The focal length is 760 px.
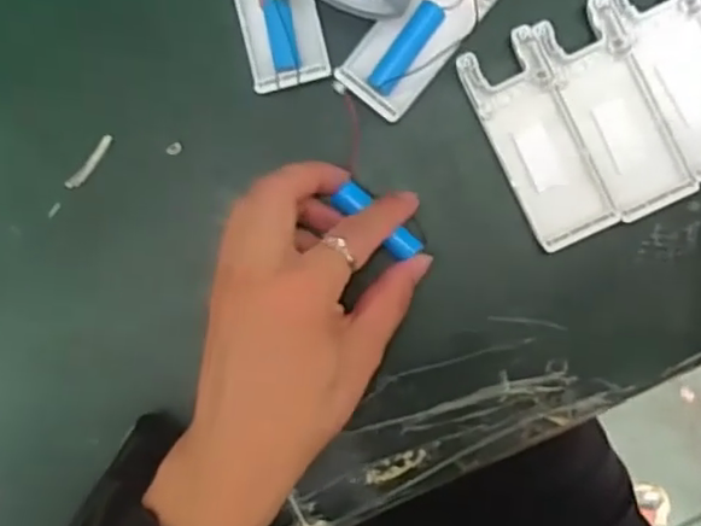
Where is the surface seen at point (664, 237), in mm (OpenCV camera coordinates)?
(154, -13, 381)

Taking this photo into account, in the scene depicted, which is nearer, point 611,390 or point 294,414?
point 294,414

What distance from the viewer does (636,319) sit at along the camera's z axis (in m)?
0.384

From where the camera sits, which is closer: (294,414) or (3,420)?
(294,414)

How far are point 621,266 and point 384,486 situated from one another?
0.537 ft

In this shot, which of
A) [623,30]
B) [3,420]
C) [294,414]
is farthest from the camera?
[3,420]

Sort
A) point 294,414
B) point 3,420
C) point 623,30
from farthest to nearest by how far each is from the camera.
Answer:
point 3,420 → point 623,30 → point 294,414

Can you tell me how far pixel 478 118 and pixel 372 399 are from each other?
5.96 inches

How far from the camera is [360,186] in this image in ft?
1.253

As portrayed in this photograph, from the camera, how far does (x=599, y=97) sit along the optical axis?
378 mm

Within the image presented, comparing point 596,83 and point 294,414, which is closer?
point 294,414

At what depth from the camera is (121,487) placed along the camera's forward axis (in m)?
0.350

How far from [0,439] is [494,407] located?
0.898ft

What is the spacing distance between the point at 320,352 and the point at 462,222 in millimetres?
110

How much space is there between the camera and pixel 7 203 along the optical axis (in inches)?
15.76

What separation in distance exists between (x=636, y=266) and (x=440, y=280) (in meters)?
0.096

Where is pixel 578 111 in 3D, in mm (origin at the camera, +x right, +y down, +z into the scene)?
(112, -74, 379)

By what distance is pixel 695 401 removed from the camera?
1.163 meters

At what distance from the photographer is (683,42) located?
37.6 centimetres

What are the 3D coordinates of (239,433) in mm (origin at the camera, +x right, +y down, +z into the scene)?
(-47, 72, 318)

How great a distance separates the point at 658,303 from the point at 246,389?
20.9 cm

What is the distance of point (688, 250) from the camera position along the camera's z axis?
38.0cm

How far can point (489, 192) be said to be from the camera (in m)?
0.383
